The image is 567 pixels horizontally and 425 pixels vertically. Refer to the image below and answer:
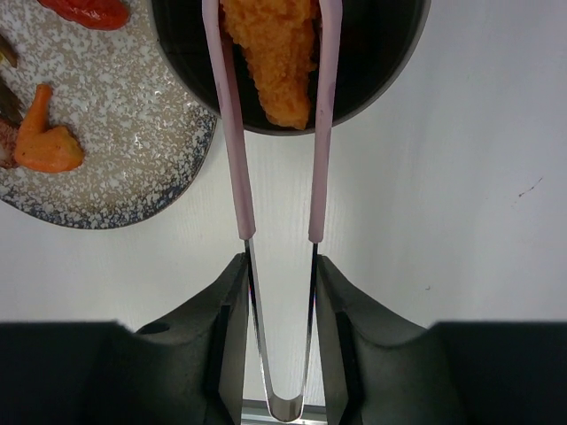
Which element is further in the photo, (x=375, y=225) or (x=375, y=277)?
(x=375, y=277)

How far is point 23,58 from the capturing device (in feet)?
0.927

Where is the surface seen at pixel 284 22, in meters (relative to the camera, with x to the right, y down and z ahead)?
(-0.001, -0.067, 0.118)

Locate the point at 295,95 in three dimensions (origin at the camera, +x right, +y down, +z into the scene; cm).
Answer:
(0.3, -4.6, 13.3)

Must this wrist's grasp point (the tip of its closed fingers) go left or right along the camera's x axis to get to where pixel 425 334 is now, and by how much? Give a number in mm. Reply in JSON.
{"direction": "right", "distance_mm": 18}

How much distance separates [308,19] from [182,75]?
0.190ft

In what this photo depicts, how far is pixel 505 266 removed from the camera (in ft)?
1.093

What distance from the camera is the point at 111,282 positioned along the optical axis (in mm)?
377

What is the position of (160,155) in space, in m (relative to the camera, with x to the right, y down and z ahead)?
(-0.112, -0.054, 0.308)

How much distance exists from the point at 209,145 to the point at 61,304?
27.7cm

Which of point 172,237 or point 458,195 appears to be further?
point 172,237

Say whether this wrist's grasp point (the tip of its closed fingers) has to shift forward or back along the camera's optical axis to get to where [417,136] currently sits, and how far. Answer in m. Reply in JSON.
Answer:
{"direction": "forward", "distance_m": 0.140}

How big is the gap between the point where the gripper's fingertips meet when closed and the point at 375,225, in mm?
196

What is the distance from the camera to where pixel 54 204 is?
0.330 meters

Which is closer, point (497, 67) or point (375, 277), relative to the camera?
point (497, 67)

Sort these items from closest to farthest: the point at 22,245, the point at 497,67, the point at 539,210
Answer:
the point at 497,67 → the point at 539,210 → the point at 22,245

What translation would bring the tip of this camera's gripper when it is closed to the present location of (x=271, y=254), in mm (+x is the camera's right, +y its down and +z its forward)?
(-14, 19, 198)

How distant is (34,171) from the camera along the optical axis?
0.325 meters

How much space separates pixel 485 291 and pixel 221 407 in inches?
13.66

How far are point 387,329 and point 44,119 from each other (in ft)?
1.099

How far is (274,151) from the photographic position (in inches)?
11.99

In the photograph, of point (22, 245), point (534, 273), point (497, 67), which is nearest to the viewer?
point (497, 67)

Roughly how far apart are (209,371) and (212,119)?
0.801ft

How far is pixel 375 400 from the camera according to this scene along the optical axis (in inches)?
2.32

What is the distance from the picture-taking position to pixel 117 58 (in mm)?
277

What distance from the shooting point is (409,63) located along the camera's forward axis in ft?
0.877

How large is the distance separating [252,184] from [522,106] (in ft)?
0.759
